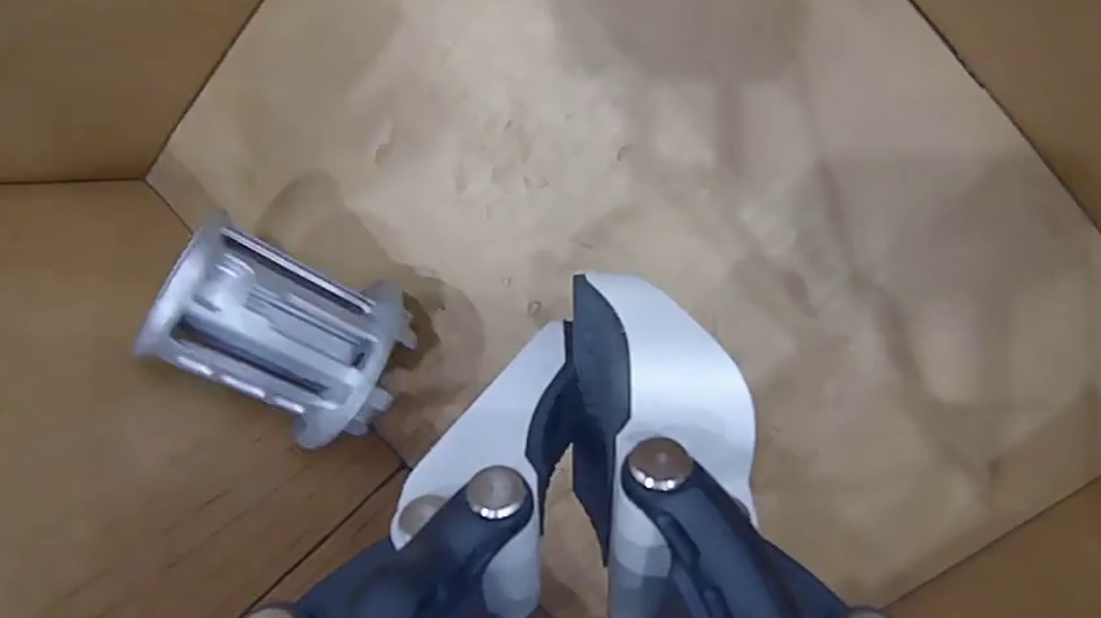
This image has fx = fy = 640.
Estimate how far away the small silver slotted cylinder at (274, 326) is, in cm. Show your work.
True size ≈ 6.1 cm
Endpoints: (172, 270), (383, 385)
Size in the image = sqrt((383 - 172)^2 + (385 - 270)^2) = 240 px
Distance from the camera = focal length * true size / size in the image = 640 * 6.1 / 240 = 16.3 cm
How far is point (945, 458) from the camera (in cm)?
19.9
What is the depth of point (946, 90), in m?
0.178
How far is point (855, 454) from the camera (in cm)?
20.4
